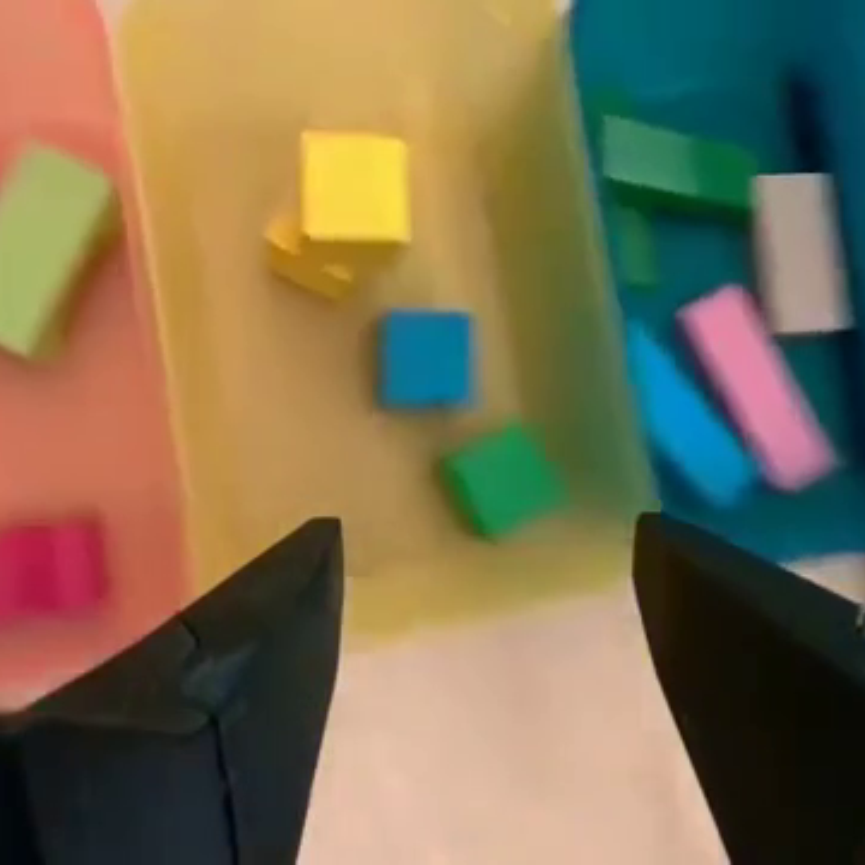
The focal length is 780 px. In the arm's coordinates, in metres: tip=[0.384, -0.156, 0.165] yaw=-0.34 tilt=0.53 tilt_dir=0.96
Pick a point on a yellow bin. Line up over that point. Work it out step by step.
Yellow bin: at (364, 313)
Going straight down, the gripper lands at: (363, 560)
Error right in the picture ≈ -0.002 m
Error up in the picture ≈ 0.087 m
Picture right, in the arm's axes = (cos(yaw), sin(yaw)) = (cos(-0.34), sin(-0.34)) = (0.943, -0.333)
Picture up, in the arm's axes = (-sin(yaw), cos(yaw)) = (0.333, 0.943)
Move = error right × picture right + error up × picture up = -0.002 × (0.943, -0.333) + 0.087 × (0.333, 0.943) = (0.027, 0.083) m
Goal = tip + move = (0.384, -0.156) + (0.027, 0.083) = (0.411, -0.073) m
Distance to move = √(0.027² + 0.083²) = 0.087 m
Lined up before moving (within 0.02 m)? 0.087 ≥ 0.02, so no
